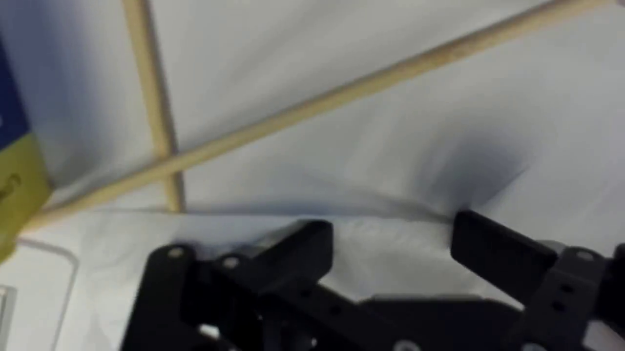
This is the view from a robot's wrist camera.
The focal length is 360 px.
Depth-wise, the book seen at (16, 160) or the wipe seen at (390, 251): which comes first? the book
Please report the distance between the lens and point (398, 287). 16.8 centimetres
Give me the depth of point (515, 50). 12.1 centimetres
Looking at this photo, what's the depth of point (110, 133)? 11.9 centimetres
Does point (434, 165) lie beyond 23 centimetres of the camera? no
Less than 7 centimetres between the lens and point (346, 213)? no
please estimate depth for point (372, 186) 14.0 centimetres
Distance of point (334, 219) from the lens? 14.5 centimetres
